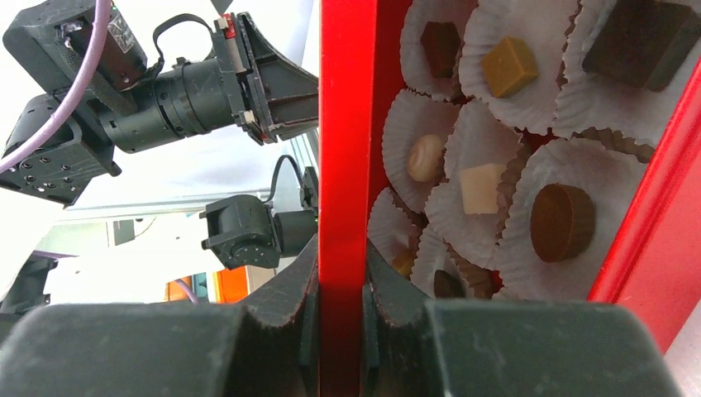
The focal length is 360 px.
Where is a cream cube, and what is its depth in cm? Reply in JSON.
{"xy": [481, 186], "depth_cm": 23.2}
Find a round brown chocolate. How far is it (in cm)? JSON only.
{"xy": [562, 222], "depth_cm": 17.9}
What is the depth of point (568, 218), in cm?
17.5
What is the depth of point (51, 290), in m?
0.41
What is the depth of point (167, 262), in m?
0.42
